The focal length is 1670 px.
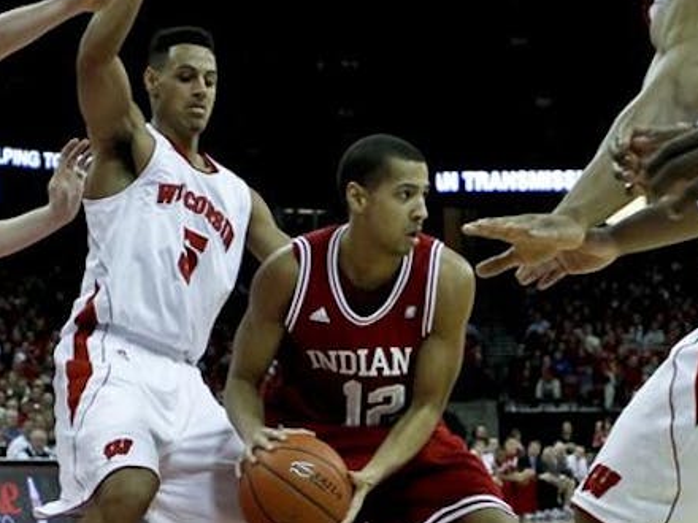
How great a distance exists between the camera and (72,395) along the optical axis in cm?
476

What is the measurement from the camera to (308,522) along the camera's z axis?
13.9 feet

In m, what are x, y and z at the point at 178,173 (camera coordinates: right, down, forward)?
(-0.51, -0.26, 5.06)

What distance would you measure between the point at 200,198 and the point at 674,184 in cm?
324

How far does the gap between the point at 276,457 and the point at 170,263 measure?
0.94 metres

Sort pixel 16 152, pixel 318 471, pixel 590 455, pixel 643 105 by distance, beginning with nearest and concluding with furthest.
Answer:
pixel 643 105 → pixel 318 471 → pixel 590 455 → pixel 16 152

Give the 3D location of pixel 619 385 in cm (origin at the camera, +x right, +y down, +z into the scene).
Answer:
(452, 208, 2761)

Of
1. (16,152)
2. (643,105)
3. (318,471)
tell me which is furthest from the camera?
(16,152)

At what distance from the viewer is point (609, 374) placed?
1110 inches

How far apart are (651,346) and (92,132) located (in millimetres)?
25735

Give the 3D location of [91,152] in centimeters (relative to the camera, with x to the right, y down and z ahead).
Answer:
(-78, -33, 513)

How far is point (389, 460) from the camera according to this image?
4.50 m

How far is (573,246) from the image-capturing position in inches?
113

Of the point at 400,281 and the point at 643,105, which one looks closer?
the point at 643,105

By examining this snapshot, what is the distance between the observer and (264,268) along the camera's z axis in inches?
189

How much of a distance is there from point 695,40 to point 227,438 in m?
2.06

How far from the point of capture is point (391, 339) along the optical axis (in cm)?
476

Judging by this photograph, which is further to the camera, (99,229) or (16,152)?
(16,152)

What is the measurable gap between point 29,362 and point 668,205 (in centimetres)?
2313

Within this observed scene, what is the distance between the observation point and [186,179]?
16.6ft

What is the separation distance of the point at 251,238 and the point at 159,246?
0.55m

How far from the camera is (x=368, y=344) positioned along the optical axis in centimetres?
474
